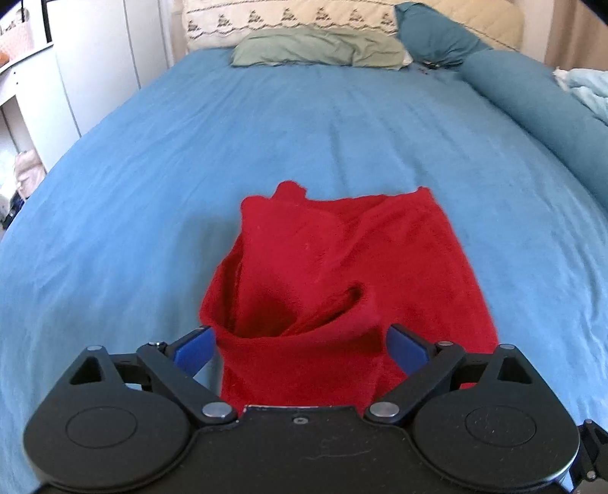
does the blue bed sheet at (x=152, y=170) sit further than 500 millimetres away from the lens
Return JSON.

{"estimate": false}

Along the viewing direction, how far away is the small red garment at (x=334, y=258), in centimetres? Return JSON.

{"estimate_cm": 22.8}

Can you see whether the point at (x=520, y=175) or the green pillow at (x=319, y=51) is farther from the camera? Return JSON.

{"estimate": "green pillow at (x=319, y=51)"}

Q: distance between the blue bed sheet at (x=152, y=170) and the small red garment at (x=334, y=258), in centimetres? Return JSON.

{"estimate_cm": 31.6}

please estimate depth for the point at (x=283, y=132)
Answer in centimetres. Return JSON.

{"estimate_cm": 43.6}

